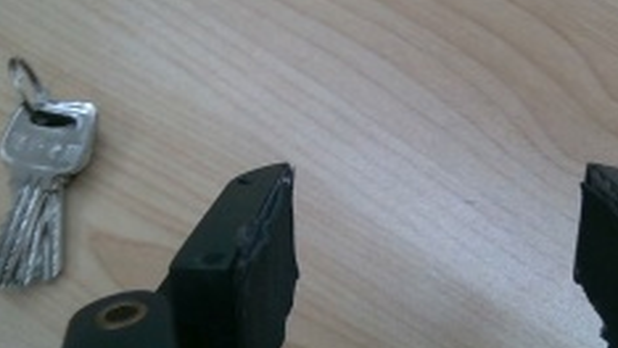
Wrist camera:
(1) Distance of pixel (260, 209) from the lens? Roughly is fine. Answer in a sentence.
Solution: Relative to the camera, pixel (260, 209) sits at a depth of 9cm.
(2) Estimate how far pixel (56, 222) lies from pixel (532, 180) in the physical scene. Roughly is fine. Answer in a sentence.
Solution: Measured in 3D, the distance from pixel (532, 180) to pixel (56, 222) is 14cm.
(3) Find the depth of pixel (487, 67). Roughly is fine. Answer in a sentence.
Solution: Measured from the camera, pixel (487, 67) is 17cm away.
